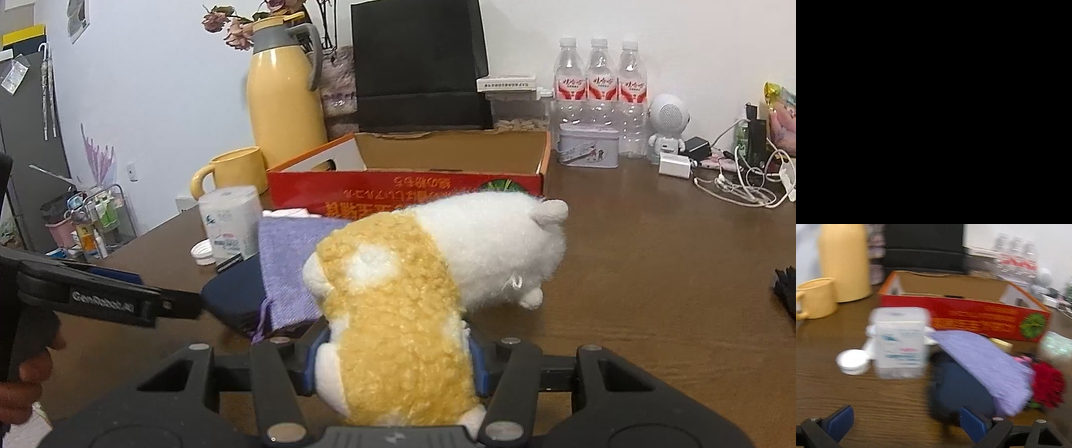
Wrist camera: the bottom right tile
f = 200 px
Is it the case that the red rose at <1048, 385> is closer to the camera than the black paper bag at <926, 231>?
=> yes
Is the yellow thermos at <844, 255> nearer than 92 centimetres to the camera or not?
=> yes
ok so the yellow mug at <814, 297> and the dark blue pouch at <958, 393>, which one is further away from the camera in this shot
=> the yellow mug
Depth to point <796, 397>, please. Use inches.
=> 7.5 inches
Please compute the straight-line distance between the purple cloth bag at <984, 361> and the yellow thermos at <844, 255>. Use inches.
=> 15.9 inches
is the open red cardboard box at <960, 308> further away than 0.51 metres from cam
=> no
